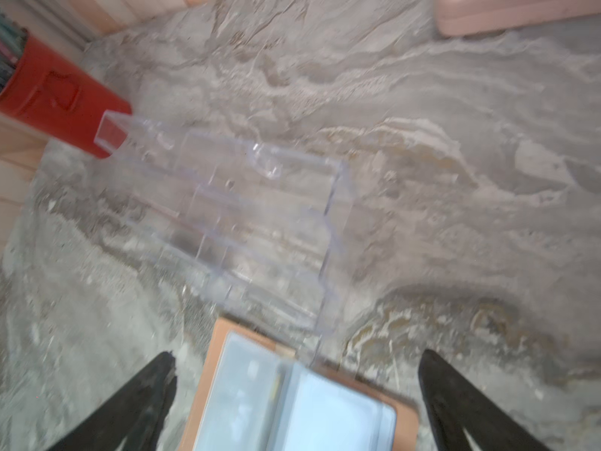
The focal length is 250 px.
### How far is the spot at (72, 230) from where the picture was taken? Roughly is fine.
0.35m, roughly.

### Say which is nearer to the lens: the spot at (314, 323) or the spot at (75, 35).
The spot at (314, 323) is in front.

### How far is the spot at (465, 55) from where the picture was taken? Roughly is fine.
I'd say 0.19m.

